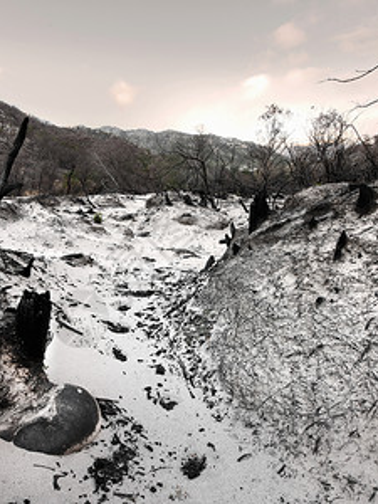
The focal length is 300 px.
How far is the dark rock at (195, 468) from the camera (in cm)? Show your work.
Endpoints: (181, 467), (206, 467)
Physical size ≈ 16.6 cm
Size in the image = 206 - 181 = 25 px
Depth = focal length × physical size / size in the image = 300 × 16.6 / 25 = 199.2 cm
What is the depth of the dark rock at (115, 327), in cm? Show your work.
Endpoints: (102, 323), (129, 329)
Physical size ≈ 34.5 cm
Size in the image = √((129 - 102)² + (329 - 323)²) = 28 px
Depth = focal length × physical size / size in the image = 300 × 34.5 / 28 = 369.6 cm
